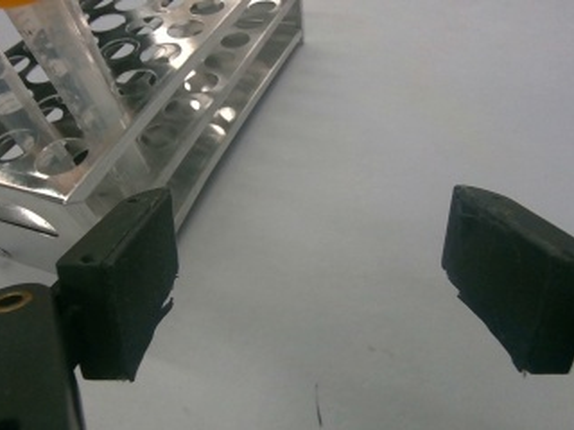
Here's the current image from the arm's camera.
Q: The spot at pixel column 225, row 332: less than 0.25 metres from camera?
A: Yes
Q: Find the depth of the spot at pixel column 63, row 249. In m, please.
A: 0.160 metres
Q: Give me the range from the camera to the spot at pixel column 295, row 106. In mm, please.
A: 267 millimetres
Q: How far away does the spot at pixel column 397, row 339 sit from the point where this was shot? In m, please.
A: 0.161 metres
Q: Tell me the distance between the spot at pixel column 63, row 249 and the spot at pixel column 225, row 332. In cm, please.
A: 7.6 centimetres
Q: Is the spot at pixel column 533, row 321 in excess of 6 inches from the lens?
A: No
